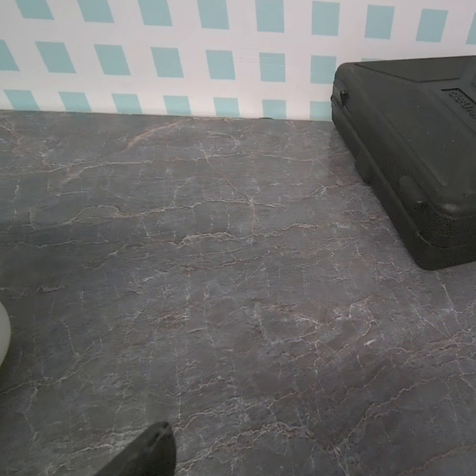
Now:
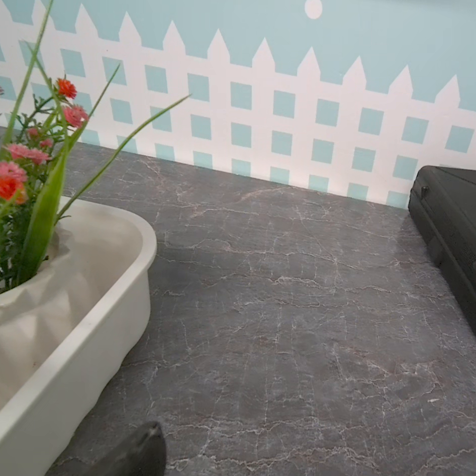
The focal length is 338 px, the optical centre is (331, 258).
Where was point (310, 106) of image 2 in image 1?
[189, 5]
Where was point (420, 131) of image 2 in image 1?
[332, 19]
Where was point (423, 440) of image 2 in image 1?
[361, 390]
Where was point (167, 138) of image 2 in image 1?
[18, 81]
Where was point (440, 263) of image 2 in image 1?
[370, 181]
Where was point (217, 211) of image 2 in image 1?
[98, 167]
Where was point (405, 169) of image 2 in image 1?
[323, 72]
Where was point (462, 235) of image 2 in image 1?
[386, 145]
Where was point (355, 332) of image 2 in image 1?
[279, 285]
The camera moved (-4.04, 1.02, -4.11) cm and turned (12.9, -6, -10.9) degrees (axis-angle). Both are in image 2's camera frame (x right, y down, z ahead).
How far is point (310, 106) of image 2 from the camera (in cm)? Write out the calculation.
Same point in image 1: (189, 5)
Lens distortion: small, but non-square pixels can throw off triangulation
Depth by eye ≈ 45.6 cm
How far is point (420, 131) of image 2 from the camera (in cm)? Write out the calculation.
Same point in image 1: (332, 19)
Lens distortion: small, but non-square pixels can throw off triangulation
Depth by eye ≈ 45.2 cm
